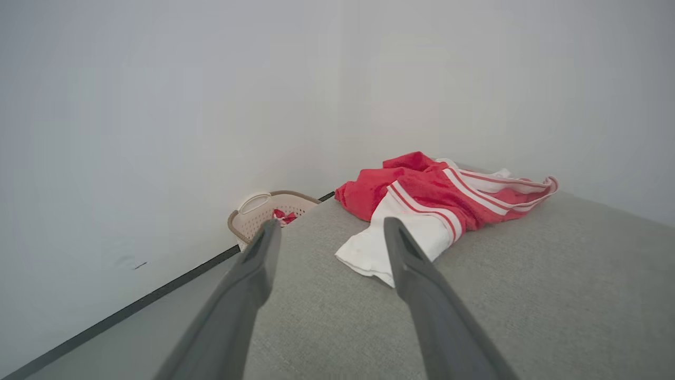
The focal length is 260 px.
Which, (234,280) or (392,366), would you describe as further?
(392,366)

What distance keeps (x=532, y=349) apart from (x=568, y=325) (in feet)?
0.14

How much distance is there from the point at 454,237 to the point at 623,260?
0.566 feet

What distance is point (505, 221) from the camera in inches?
12.28

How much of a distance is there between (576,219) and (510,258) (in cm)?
13.2

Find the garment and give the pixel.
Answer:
[437, 203]

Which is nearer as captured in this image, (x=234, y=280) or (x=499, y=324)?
(x=234, y=280)

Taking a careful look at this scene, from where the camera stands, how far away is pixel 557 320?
0.691 ft

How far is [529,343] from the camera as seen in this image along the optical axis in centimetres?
19.8

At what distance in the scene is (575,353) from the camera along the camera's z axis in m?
0.19

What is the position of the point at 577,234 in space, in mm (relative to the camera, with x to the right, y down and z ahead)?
(279, 60, 289)

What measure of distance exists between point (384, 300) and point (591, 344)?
165 mm

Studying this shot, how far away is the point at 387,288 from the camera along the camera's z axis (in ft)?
0.82

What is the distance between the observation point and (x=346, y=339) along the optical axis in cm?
21.5

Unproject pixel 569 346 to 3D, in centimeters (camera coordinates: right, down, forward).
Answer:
(18.4, 13.0, 19.3)

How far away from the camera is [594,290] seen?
22.8 centimetres

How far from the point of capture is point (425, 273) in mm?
75
